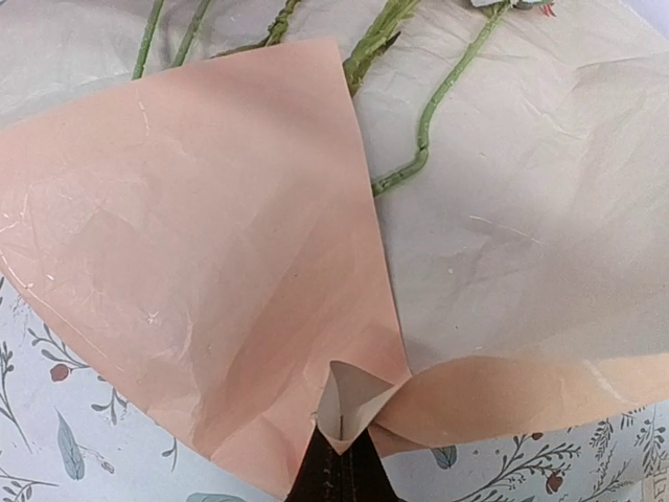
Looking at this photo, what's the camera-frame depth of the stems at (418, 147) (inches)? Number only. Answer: 6.2
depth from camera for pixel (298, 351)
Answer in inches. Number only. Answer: 4.9
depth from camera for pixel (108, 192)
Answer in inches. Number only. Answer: 4.4
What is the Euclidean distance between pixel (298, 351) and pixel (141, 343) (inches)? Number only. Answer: 2.3
